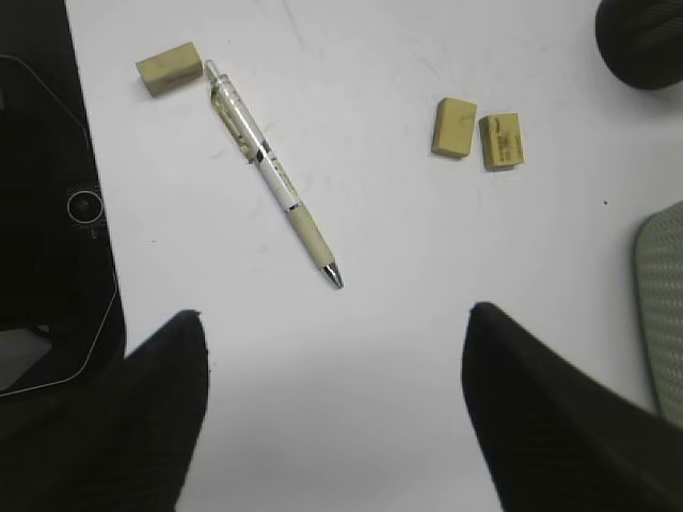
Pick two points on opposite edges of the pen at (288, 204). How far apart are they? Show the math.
Actual size ≈ 14.6 cm
Edge pixels: (205, 66), (339, 288)
Apparent size = √((339 - 205)² + (288 - 66)²) = 259 px
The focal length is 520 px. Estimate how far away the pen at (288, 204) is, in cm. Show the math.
Depth = focal length × actual size / apparent size = 520 × 14.6 / 259 = 29.3 cm
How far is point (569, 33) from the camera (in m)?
0.349
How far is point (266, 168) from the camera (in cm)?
29.5
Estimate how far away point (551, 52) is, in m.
0.345
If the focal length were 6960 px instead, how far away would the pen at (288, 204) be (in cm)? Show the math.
Depth = focal length × actual size / apparent size = 6960 × 14.6 / 259 = 392.3 cm
